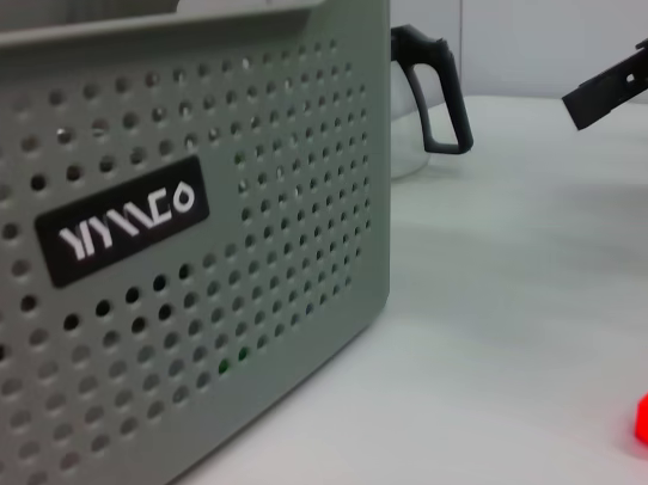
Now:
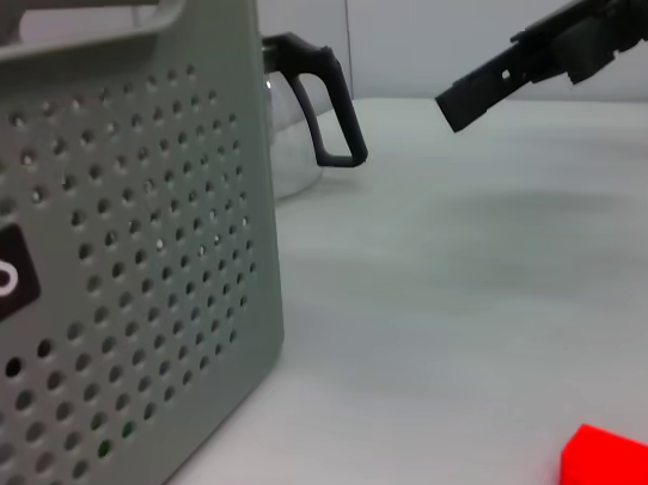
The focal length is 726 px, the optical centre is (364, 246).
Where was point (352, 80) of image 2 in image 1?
[461, 73]
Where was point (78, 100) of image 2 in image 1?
[247, 60]
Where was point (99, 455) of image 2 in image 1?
[239, 358]
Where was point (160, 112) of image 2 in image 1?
[307, 78]
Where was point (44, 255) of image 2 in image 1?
[213, 184]
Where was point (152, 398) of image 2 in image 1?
[281, 320]
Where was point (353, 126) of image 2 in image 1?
[461, 115]
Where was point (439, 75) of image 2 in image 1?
[548, 75]
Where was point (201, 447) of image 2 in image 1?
[314, 374]
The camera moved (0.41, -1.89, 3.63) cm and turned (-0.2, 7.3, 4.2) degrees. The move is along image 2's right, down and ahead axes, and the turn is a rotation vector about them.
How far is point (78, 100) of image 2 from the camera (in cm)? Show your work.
Same point in image 1: (247, 60)
Lens distortion: small
Corrected for the turn = (247, 60) rotated by (0.2, -7.3, -4.2) degrees = (135, 64)
Parallax in x = 135 - 78 = 57 px
Pixels from centre = 135 - 364 = -229 px
Depth = (focal length * move right - pixels from centre * move ahead) / parallax = (726 * 0.41 - (-229) * 3.63) / 57 = (297.66 - (-831.27)) / 57 = 1128.93 / 57 = 19.8 cm
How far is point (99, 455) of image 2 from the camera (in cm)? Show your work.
Same point in image 1: (239, 358)
Lens distortion: small
Corrected for the turn = (239, 358) rotated by (0.2, -7.3, -4.2) degrees = (150, 371)
Parallax in y = 371 - 455 = -84 px
Pixels from centre = 371 - 246 = 125 px
Depth = (focal length * move down - pixels from centre * move ahead) / parallax = (726 * (-1.89) - 125 * 3.63) / (-84) = (-1372.14 - 453.75) / (-84) = -1825.89 / (-84) = 21.7 cm
